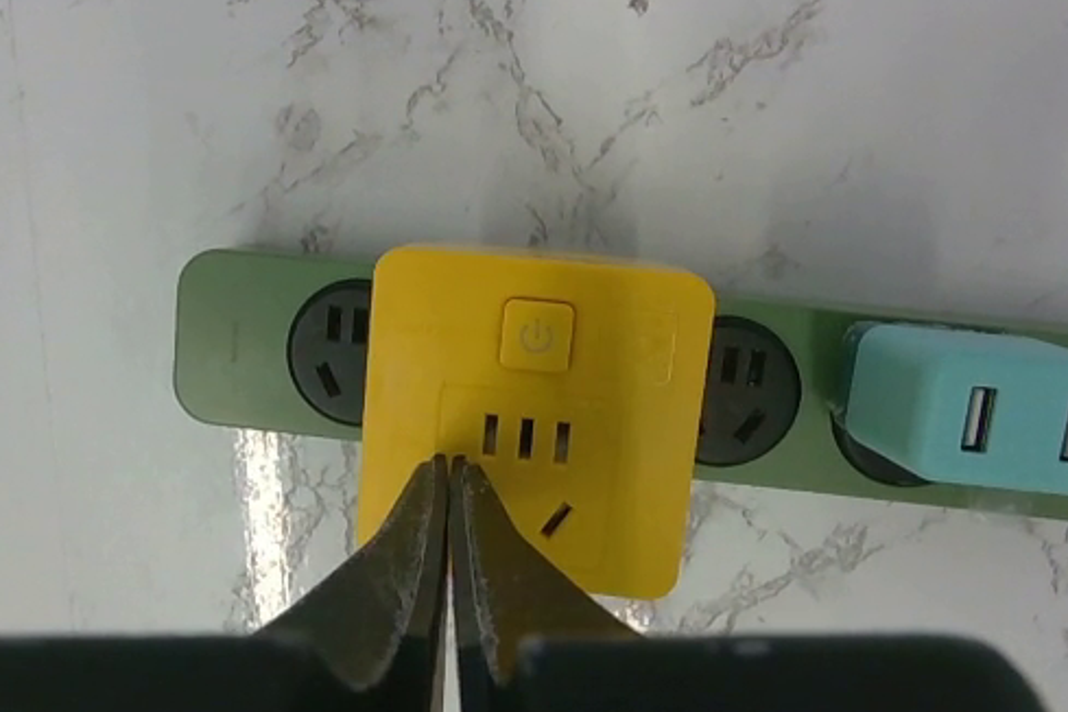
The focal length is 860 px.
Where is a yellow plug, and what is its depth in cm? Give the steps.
Pixel: (534, 365)
Edge pixels: (364, 400), (694, 437)
Span in the image = √((694 - 364)² + (437 - 400)²) = 332 px
True span ≈ 5.7 cm
Distance = focal length · true span / span in the image = 860 · 5.7 / 332 = 14.8 cm
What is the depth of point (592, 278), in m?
0.144
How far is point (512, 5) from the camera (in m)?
0.226
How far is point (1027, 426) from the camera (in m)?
0.156
